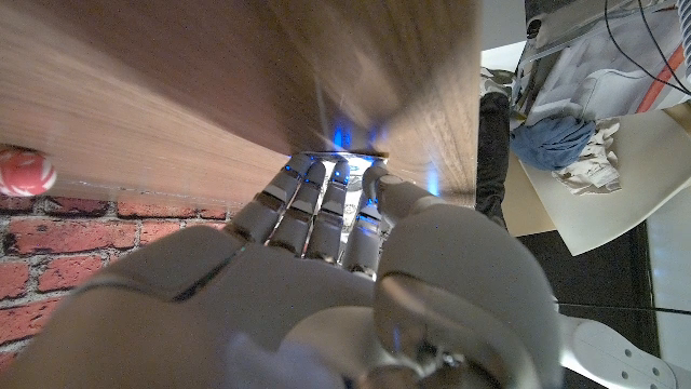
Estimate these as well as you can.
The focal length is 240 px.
What is the distance between the camera and the point at (573, 352) in centimeters?
32.3 centimetres

What's the length of the vector from the point at (294, 276) to the point at (255, 259) in centimeters?
1.2 centimetres

Between the point at (110, 290) and the point at (252, 255), how far is it in centimeters?
2.9 centimetres

Along the viewing direction, how far away is the point at (255, 259) in centimeters?
6.7 centimetres

distance the point at (321, 305) and the point at (347, 299)
(in centimeters)
0.7 centimetres

please estimate depth for the point at (321, 305)
(in centimeters)
6.3 centimetres

